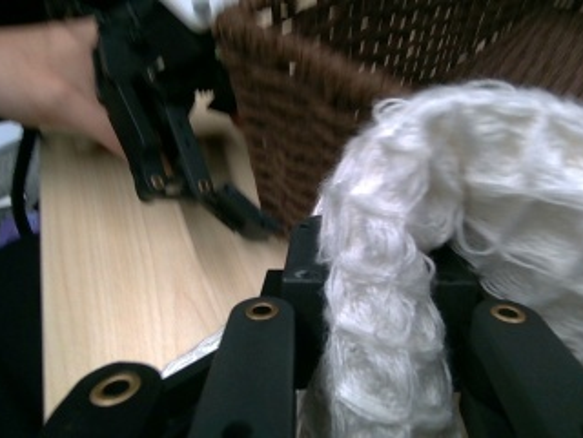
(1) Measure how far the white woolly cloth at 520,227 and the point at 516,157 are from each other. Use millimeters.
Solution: about 14 mm
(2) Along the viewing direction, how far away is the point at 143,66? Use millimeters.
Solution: about 193 mm
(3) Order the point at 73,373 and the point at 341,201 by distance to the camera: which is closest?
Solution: the point at 341,201
